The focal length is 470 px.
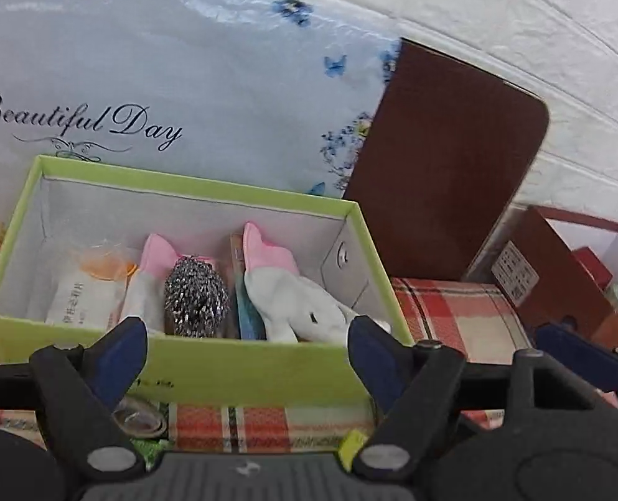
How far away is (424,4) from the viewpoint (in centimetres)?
33.8

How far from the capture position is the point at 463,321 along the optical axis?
48.3 centimetres

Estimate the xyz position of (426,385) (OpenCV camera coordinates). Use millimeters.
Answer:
(24, 27, 88)

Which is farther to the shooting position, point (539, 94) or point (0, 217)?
point (539, 94)

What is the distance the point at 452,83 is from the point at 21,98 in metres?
0.352

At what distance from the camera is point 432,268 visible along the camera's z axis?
52.6cm

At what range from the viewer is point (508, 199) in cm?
48.6

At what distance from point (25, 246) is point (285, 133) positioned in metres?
0.218

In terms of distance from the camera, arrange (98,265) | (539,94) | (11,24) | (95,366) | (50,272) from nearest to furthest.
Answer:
(95,366)
(11,24)
(50,272)
(98,265)
(539,94)

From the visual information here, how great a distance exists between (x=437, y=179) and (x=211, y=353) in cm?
28.3

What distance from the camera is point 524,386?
3.19 inches

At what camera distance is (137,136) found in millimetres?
328

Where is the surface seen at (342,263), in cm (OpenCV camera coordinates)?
(3.0, 1.2, 41.8)

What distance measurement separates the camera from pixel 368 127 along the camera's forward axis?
0.382 metres

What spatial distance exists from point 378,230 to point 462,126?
0.133m

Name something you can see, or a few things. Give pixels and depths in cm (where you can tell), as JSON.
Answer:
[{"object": "brown open box", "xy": [602, 283]}, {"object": "steel wool scrubber", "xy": [196, 296], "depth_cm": 30.5}, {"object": "green box", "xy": [191, 376], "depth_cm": 28.1}, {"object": "white-and-pink sock", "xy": [291, 292], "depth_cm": 34.9}, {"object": "white packet", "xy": [83, 293], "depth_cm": 32.1}, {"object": "brown board", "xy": [447, 165], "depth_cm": 43.0}]

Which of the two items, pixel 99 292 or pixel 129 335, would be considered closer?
pixel 129 335

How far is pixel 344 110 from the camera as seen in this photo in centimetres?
36.2
